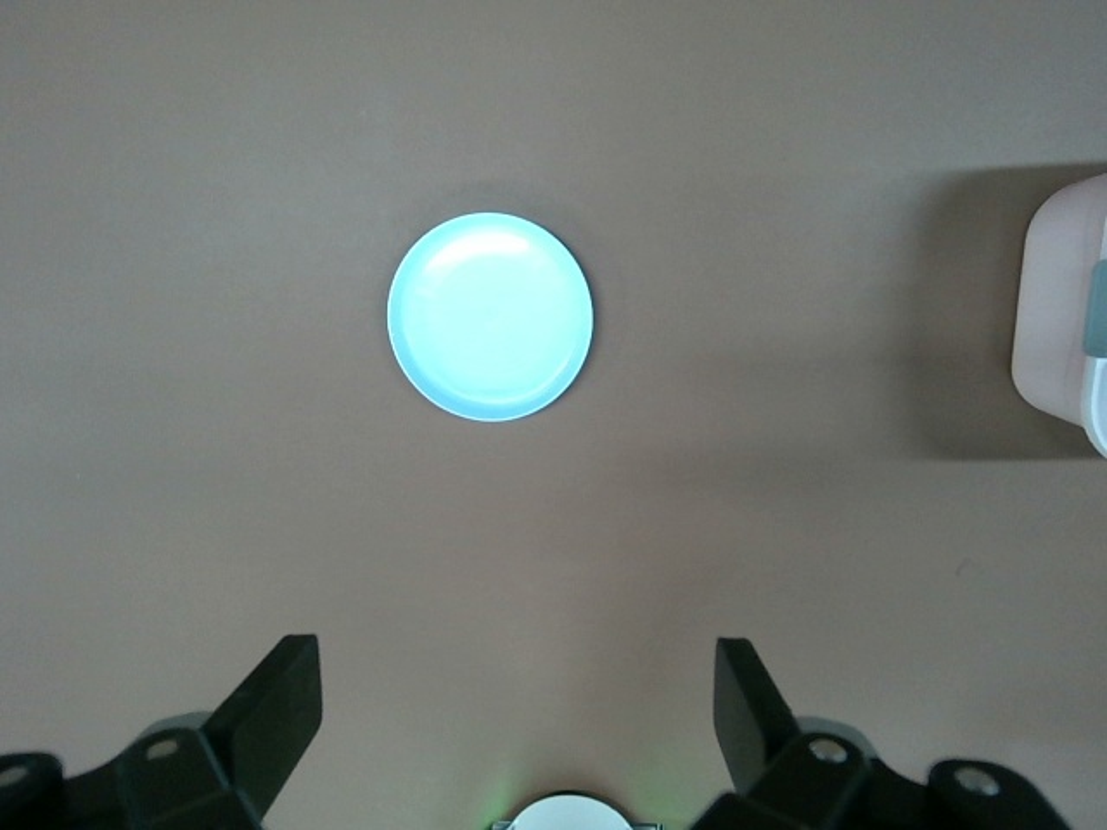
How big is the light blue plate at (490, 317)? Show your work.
Physical size ≈ 18.6 cm
Edge pixels: (491, 213), (491, 421)
Size in the image = 421 - 213 = 208 px
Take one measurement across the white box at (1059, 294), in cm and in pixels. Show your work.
Physical size ≈ 18.1 cm
Edge pixels: (1059, 191), (1059, 417)
Size in the image = 417 - 191 = 226 px
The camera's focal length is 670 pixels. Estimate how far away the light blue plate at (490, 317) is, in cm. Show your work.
Distance from the camera = focal length · physical size / size in the image = 670 · 18.6 / 208 = 59.9 cm
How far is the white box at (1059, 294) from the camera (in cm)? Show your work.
Distance from the camera = focal length · physical size / size in the image = 670 · 18.1 / 226 = 53.7 cm
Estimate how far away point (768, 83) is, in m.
0.560
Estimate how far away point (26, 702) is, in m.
0.741
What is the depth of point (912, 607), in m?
0.655
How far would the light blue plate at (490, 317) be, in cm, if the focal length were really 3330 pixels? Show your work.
Distance from the camera = focal length · physical size / size in the image = 3330 · 18.6 / 208 = 297.8 cm
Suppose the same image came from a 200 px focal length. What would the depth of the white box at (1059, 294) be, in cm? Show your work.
Distance from the camera = focal length · physical size / size in the image = 200 · 18.1 / 226 = 16.0 cm
